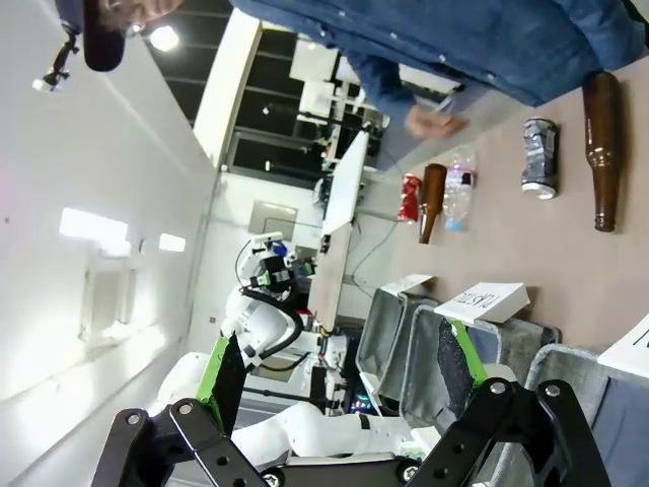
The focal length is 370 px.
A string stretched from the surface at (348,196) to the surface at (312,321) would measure 0.9 metres.
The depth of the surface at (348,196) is 2.2 metres.
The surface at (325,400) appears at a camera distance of 1.9 metres.
